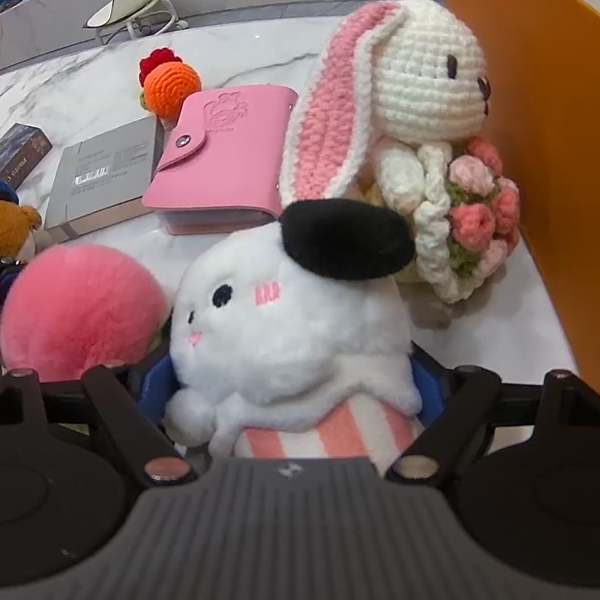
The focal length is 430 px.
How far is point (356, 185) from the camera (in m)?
0.145
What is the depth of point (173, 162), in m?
0.235
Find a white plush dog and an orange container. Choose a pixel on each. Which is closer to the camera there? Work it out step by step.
White plush dog: pixel (289, 317), depth ≈ 9.5 cm
Orange container: pixel (583, 159), depth ≈ 12.2 cm
Comparison: 9.5 < 12.2
Answer: white plush dog
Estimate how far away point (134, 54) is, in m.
0.394
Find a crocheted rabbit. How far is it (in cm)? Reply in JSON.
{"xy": [419, 103], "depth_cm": 12.8}
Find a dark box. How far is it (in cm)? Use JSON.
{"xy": [17, 153], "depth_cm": 29.6}
